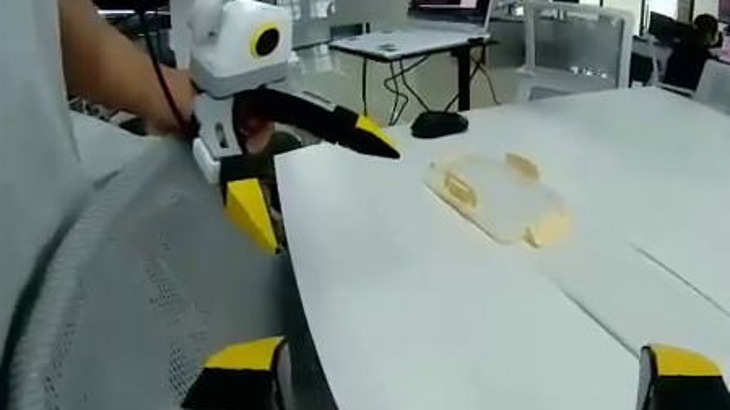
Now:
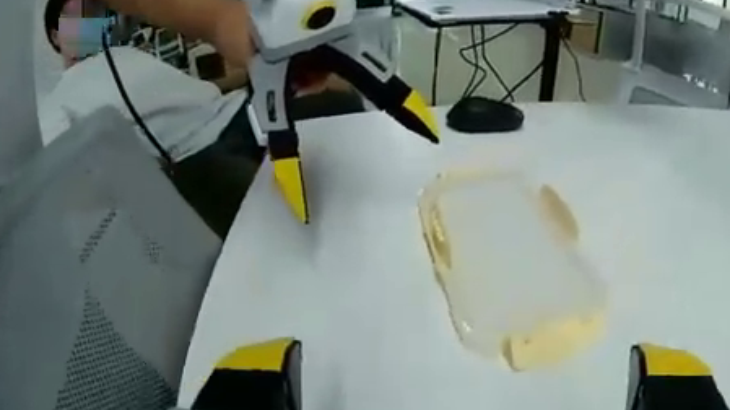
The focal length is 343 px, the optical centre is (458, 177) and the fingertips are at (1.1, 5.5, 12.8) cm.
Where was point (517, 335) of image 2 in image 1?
[532, 227]
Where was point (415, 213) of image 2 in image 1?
[426, 190]
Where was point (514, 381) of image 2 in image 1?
[539, 253]
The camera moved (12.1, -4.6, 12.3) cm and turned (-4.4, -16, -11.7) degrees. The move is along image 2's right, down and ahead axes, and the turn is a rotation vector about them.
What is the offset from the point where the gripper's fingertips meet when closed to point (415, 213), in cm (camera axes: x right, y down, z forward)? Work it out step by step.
Match in image 1: (426, 190)
Lens distortion: small
With the camera's turn undone = (426, 190) rotated by (4.4, 16, 11.7) degrees = (523, 167)
Parallax in x = 523 - 415 = 108 px
Pixels from centre = 523 - 458 = 65 px
Depth = (focal length * move right - pixels from centre * move ahead) / parallax = (343 * 12.1 - 65 * 12.3) / 108 = (4150.3 - 799.5) / 108 = 3350.8 / 108 = 31.0 cm
Right of the camera = (x - centre x) * depth / focal length = (415 - 458) * 31.0 / 343 = -3.9 cm
Down from the camera = (y - centre y) * depth / focal length = (213 - 177) * 31.0 / 343 = 3.3 cm
From the fingertips = (right, down, depth) - fingertips = (-3.9, 3.3, 31.0) - (1.1, 5.5, 12.8) = (-5.0, -2.2, 18.2) cm
Between the fingers? no
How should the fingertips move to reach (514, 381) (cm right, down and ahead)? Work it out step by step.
Match in image 1: (539, 253)
Lens distortion: too large to triangulate
Estimated depth ~ 17.5 cm
Right of the camera ~ 3.3 cm
Down from the camera ~ 12.0 cm
From the fingertips = (right, down, depth) - fingertips = (3.3, 12.0, 17.5) - (1.1, 5.5, 12.8) = (2.2, 6.5, 4.7) cm
Between the fingers? no
